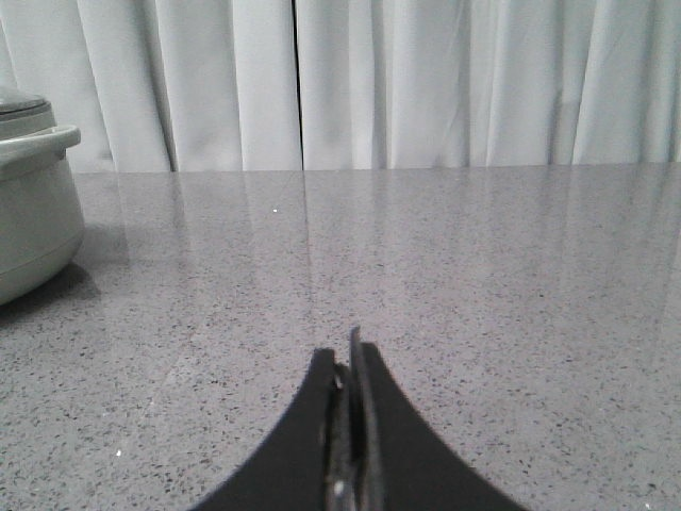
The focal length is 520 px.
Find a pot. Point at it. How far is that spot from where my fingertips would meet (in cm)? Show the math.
Where the fingertips would meet: at (350, 387), depth ≈ 11.7 cm
Pot: at (40, 215), depth ≈ 37.7 cm
Forward = object depth − fingertip depth = 37.7 − 11.7 = 26.0 cm
Right of the fingertips ≈ -21.5 cm
Down from the fingertips ≈ -5.2 cm
Total distance = √(forward² + right² + down²) = √(26.0² + (-21.5)² + (-5.2)²) = 34.1 cm
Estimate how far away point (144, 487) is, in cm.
22.7
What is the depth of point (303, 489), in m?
0.065
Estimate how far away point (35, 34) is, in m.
0.727
